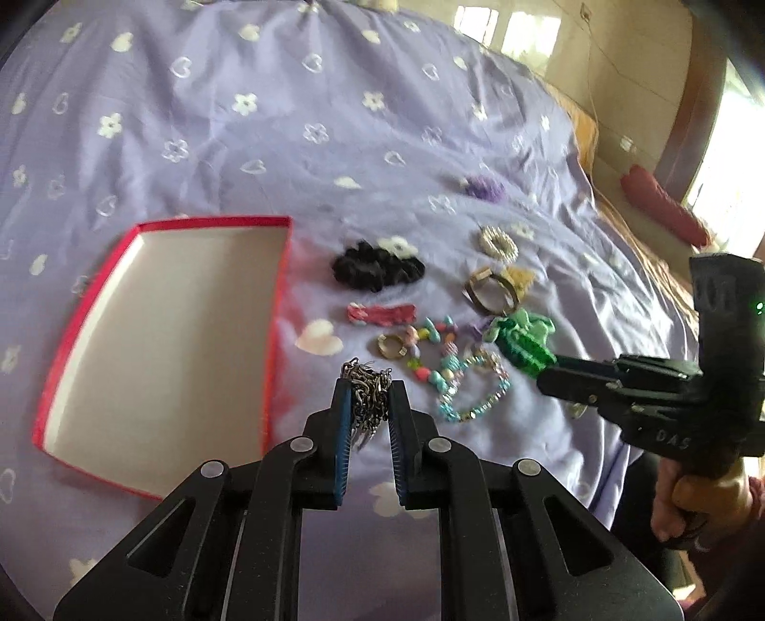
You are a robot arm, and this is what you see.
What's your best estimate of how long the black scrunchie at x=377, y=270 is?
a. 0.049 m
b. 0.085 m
b
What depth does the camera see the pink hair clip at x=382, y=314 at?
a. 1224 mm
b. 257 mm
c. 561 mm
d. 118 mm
b
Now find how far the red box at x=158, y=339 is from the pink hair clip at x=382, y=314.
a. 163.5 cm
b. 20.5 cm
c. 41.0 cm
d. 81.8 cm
b
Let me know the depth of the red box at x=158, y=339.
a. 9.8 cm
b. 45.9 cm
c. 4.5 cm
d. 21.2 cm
d
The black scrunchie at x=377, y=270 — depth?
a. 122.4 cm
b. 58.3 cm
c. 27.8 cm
c
